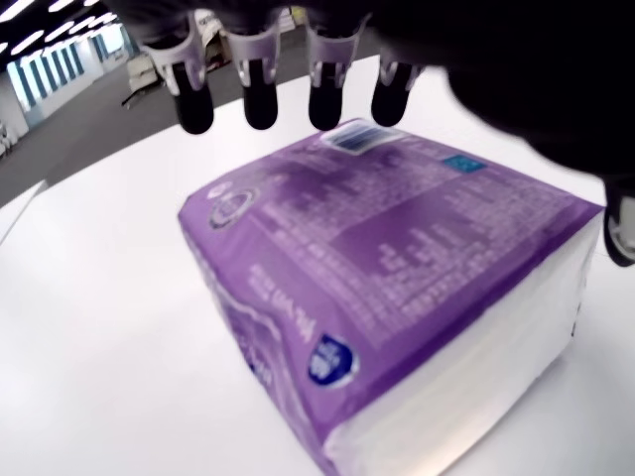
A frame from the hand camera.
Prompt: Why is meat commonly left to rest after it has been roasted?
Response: Resting allows the juices to redistribute, so that the meat stays moist when it is carved.

Prompt: Which of the two, the point at <229, 163> or the point at <246, 371>, is further from the camera?
Response: The point at <229, 163>, by depth.

Prompt: Find the depth of the purple tissue pack at <397, 289>. Use inches.
Response: Estimated at 3.6 inches.

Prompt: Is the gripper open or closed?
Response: It is open.

Prompt: What's the straight distance from the purple tissue pack at <397, 289> over to the round blue-white logo badge at <331, 360>? Use inches.
Response: I'd say 0.9 inches.

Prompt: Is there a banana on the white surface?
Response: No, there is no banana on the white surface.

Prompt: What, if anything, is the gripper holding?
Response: The gripper does not appear to be holding anything.

